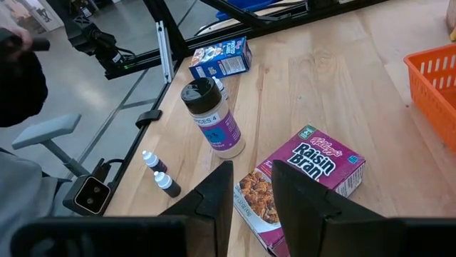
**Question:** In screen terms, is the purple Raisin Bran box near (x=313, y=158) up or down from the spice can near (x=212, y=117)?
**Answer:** down

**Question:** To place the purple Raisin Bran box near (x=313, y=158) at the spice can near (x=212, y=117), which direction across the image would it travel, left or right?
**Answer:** left

